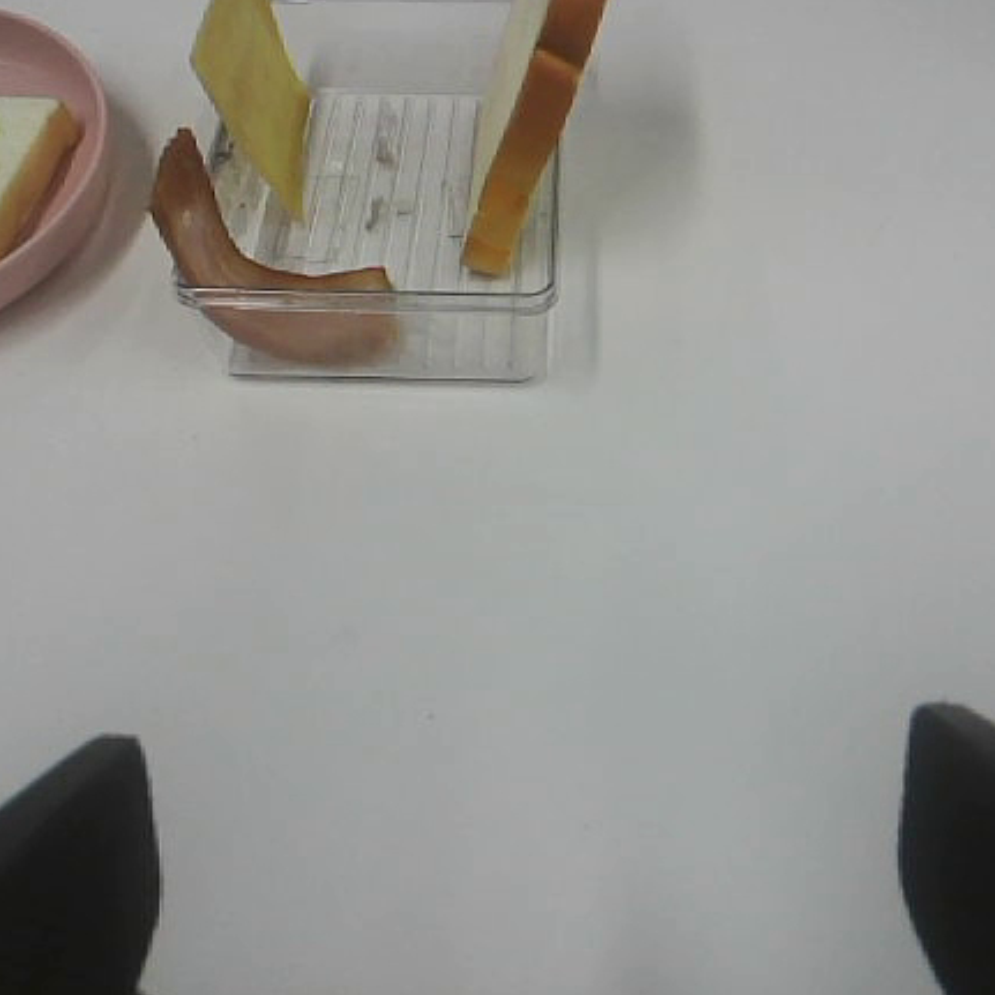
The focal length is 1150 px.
If the photo were rotated 90 degrees clockwise, would the cheese at x=241, y=58 appear below or above the top bread slice at x=527, y=144? above
If you push the cheese at x=241, y=58 sideways from its right side, as seen from the camera, does it move toward the gripper or away from the gripper? away from the gripper
